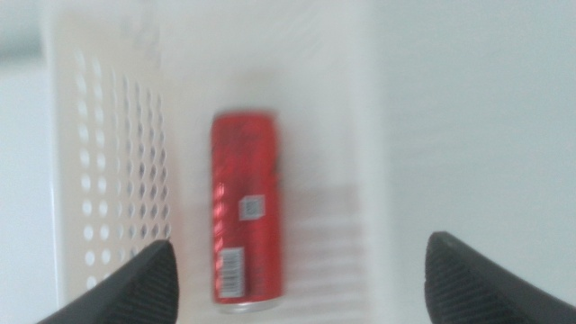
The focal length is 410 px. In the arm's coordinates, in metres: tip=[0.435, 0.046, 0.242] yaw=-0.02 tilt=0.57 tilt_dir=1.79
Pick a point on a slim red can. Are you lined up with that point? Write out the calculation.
Slim red can: pixel (247, 210)
Spot straight below the gripper: (338, 240)
Error right in the image: about -0.055 m
Error up in the image: about 0.024 m
Image right, in the arm's axes = (cos(yaw), sin(yaw)) = (cos(-0.02), sin(-0.02)) = (1.000, -0.020)
Image up, in the arm's axes = (-sin(yaw), cos(yaw)) = (0.020, 1.000)
Move = error right * image right + error up * image up = -0.055 * (1.000, -0.020) + 0.024 * (0.020, 1.000) = (-0.055, 0.025) m
Goal = tip + move = (0.435, 0.046) + (-0.055, 0.025) = (0.380, 0.071) m
Length of the move = sqrt((-0.055)^2 + 0.025^2) = 0.060 m
Lined up (within 0.02 m)? 0.060 >= 0.02, so no
